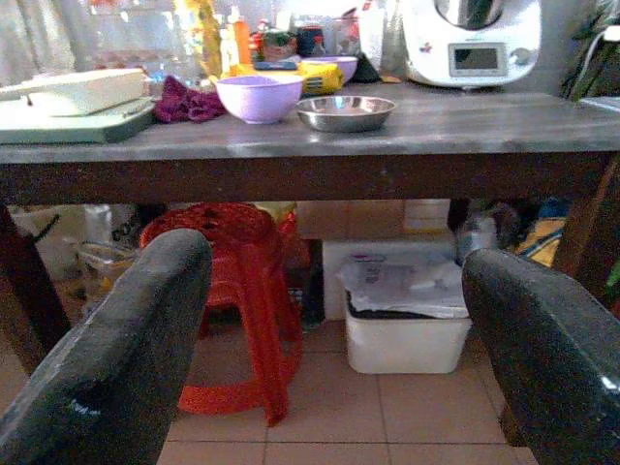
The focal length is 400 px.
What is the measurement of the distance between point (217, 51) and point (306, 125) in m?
0.587

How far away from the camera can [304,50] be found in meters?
1.026

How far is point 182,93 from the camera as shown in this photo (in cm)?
69.6

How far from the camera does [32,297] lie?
0.732 metres

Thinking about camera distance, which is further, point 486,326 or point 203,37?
point 203,37

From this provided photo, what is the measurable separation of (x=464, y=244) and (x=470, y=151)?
598 mm

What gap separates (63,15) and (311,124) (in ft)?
3.029

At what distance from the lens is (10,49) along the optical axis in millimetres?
1063

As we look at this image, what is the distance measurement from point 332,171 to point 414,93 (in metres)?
0.409

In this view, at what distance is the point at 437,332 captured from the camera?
0.970 meters

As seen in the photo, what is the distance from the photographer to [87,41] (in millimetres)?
1068

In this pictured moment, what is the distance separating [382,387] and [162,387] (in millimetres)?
1060

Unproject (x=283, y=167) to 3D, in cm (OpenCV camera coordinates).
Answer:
(-4.2, -8.7, 54.9)

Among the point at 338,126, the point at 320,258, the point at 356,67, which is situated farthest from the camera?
the point at 320,258

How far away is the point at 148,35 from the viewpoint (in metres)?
1.043

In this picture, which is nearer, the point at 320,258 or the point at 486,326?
the point at 486,326

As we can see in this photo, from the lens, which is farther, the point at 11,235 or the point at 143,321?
the point at 11,235

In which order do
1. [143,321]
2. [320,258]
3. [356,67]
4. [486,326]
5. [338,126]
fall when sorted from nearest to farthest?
[143,321] → [486,326] → [338,126] → [356,67] → [320,258]

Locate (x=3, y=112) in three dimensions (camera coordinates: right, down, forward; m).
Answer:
(-0.529, -0.198, 0.667)

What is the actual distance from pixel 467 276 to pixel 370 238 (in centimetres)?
103.2

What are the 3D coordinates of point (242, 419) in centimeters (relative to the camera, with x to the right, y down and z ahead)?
(-17.5, 47.0, 96.2)

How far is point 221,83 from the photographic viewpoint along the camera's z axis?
0.647 meters

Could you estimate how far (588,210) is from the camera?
0.595 meters
